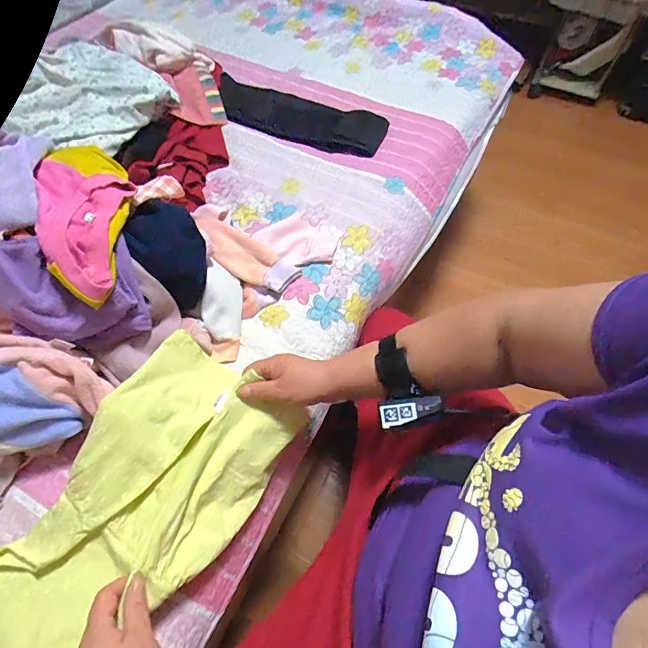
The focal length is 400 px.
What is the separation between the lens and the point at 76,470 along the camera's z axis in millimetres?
454

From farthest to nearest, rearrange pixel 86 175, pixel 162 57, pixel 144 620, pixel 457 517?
1. pixel 162 57
2. pixel 86 175
3. pixel 144 620
4. pixel 457 517

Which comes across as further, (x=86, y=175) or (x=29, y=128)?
(x=29, y=128)

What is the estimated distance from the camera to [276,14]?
1.004m

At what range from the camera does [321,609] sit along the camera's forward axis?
434 millimetres

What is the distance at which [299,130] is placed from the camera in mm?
834

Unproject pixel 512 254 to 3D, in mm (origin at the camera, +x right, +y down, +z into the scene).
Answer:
(687, -253, 1451)

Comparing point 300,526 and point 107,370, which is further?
point 300,526

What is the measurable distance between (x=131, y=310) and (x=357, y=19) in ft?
2.953

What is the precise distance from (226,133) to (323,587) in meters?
0.821

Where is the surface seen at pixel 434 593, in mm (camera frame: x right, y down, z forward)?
(72, 176, 259)

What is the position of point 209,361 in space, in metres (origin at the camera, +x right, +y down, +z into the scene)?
(-0.161, 0.053, 0.559)

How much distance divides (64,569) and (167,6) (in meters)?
1.338

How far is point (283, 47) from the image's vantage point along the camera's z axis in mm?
1050

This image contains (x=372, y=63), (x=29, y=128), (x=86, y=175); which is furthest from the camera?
(x=372, y=63)

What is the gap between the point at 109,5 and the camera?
110.5 centimetres

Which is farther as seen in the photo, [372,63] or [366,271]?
[372,63]

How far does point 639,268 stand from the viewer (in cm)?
144.2

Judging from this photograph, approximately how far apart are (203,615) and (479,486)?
383mm

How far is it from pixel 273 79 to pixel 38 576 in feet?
3.180

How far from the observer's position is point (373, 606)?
343 mm

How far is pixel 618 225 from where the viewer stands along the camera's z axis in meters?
1.350

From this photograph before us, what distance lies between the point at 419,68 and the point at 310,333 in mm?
696
